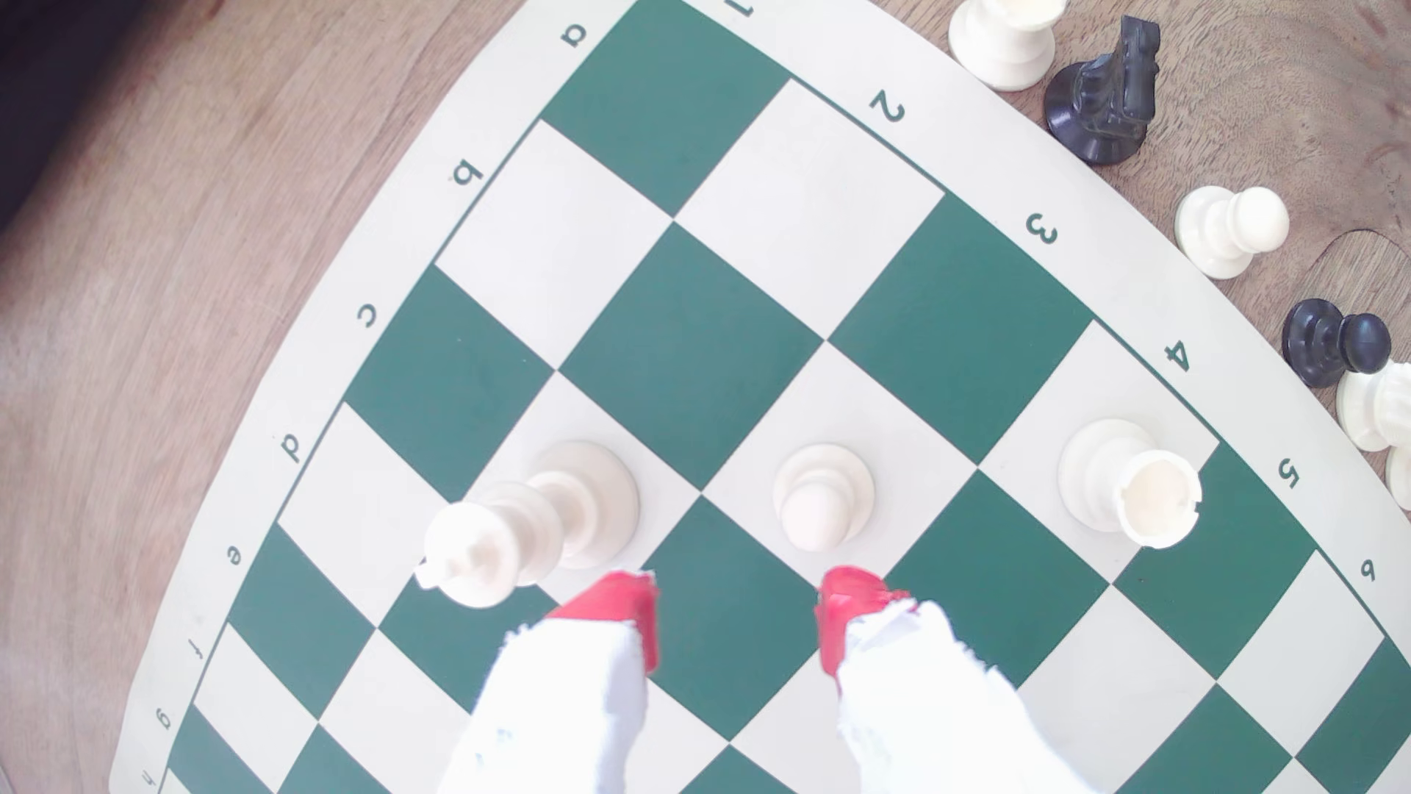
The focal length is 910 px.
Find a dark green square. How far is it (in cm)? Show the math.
Position in the image: (688, 356)
Endpoints: (629, 430), (748, 280)
Size in pixels = sqrt((748 - 629)^2 + (430 - 280)^2) = 191 px
Physical size ≈ 3.7 cm
Distance from the camera = focal length * physical size / size in pixels = 910 * 3.7 / 191 = 17.6 cm
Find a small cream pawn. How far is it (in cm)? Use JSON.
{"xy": [1232, 224], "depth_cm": 13.7}
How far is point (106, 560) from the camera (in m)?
0.20
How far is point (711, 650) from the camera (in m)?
0.18
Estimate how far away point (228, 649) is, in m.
0.20
